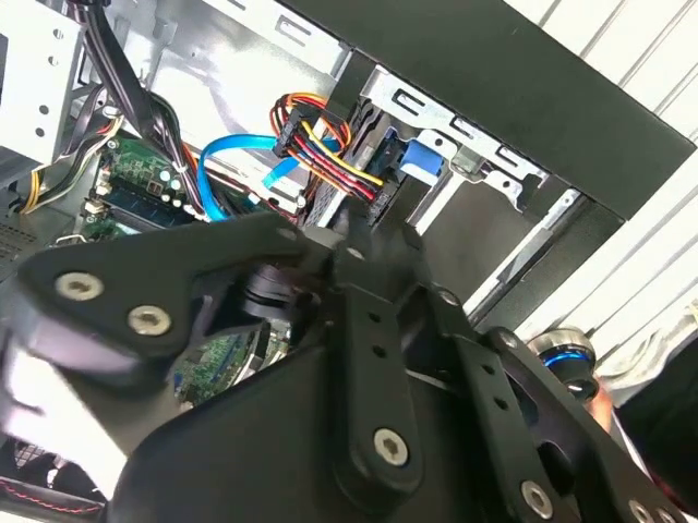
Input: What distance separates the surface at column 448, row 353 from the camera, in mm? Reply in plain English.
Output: The z-distance from the camera to the surface at column 448, row 353 is 100 millimetres.
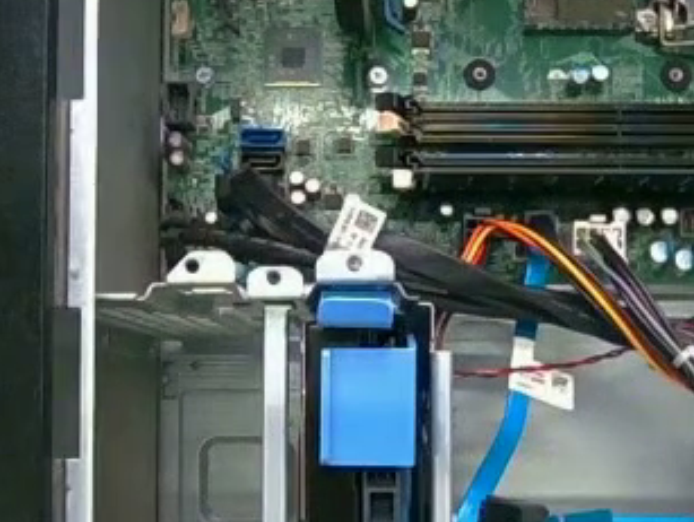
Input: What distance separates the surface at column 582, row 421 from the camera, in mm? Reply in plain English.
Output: The z-distance from the camera to the surface at column 582, row 421 is 352 millimetres.
